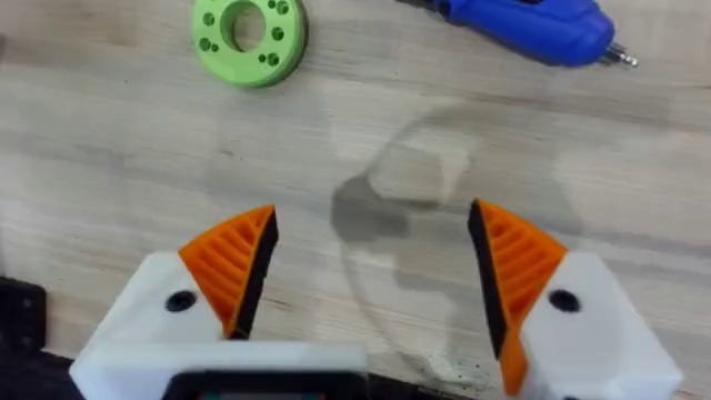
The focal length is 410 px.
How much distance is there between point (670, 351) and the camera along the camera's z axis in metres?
0.312

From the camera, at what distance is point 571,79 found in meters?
0.297

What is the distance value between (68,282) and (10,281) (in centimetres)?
6.2

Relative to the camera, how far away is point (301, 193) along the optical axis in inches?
13.61

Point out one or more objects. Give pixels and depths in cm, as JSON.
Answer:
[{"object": "screwdriver", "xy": [528, 22], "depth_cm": 26.1}]

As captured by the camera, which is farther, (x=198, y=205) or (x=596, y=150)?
(x=198, y=205)

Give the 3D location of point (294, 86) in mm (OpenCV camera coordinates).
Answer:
(-54, -89, 333)

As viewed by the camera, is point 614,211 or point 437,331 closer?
point 614,211

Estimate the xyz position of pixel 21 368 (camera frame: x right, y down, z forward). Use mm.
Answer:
(-347, 179, 415)

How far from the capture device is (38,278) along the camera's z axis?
0.408 m

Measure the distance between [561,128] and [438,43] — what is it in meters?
0.112

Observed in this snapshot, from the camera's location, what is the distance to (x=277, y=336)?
0.370m

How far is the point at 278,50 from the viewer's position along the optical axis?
310 millimetres

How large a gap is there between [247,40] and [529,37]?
215mm

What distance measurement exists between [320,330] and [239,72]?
22.9 centimetres

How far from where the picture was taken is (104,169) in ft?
1.232

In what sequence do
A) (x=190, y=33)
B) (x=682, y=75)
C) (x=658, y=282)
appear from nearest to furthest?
(x=682, y=75), (x=658, y=282), (x=190, y=33)

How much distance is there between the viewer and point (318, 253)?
1.152 ft
